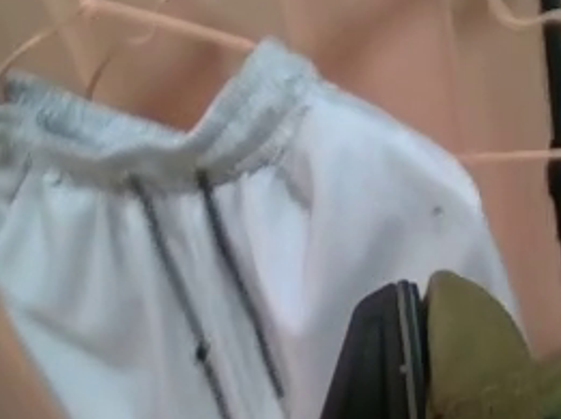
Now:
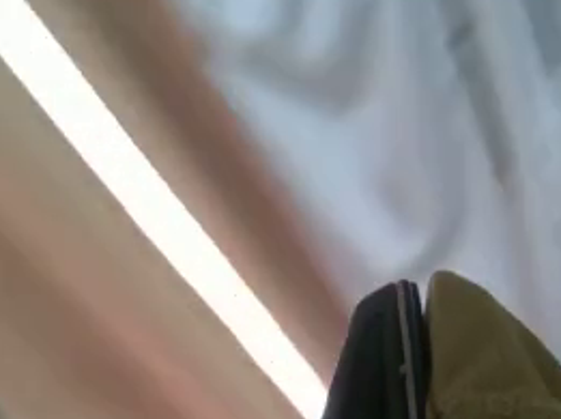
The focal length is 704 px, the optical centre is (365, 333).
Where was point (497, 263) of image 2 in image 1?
out of view
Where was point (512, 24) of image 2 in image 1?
[254, 347]
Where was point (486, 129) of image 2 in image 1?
out of view
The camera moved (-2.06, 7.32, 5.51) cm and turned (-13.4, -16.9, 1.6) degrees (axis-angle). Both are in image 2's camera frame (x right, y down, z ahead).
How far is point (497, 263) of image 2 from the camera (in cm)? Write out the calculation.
In image 1: out of view, so can't triangulate
Estimated depth ≈ 52.3 cm
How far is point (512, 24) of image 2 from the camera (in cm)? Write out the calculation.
In image 1: (254, 347)
Lens distortion: small
With the camera's turn undone = (254, 347) rotated by (13.4, 16.9, -1.6) degrees = (462, 179)
Shift in y = 179 − 24 = 155 px
Pixels from centre = 179 − 333 = -154 px
Depth = (focal length × move down − pixels from centre × move ahead) / shift = (704 × 7.32 − (-154) × 5.51) / 155 = (5153.28 − (-848.54)) / 155 = 6001.82 / 155 = 38.7 cm
